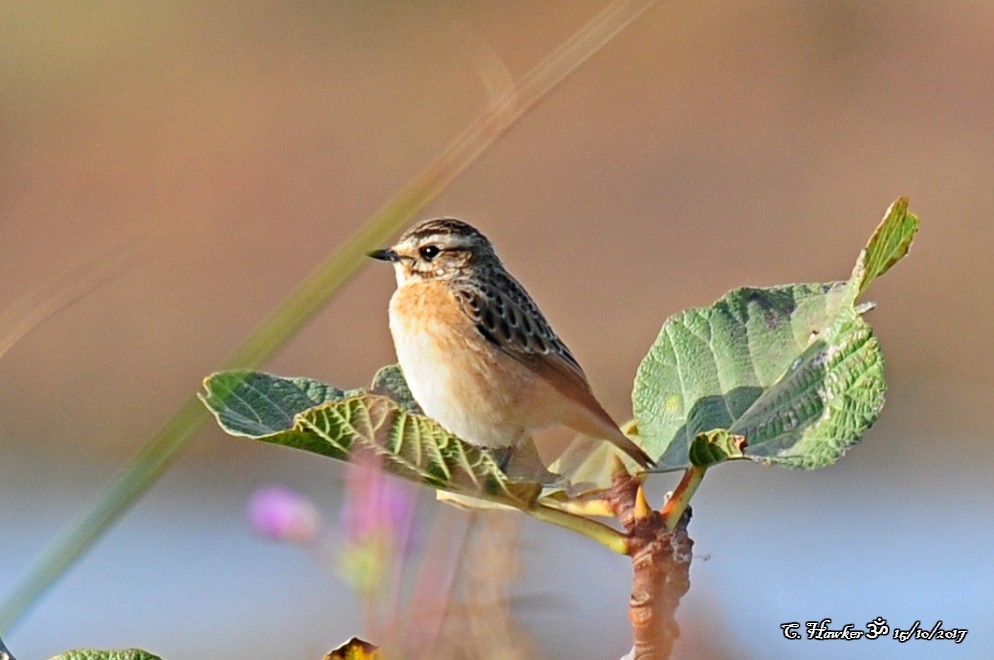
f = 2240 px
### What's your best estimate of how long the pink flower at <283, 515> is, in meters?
Roughly 0.018 metres.

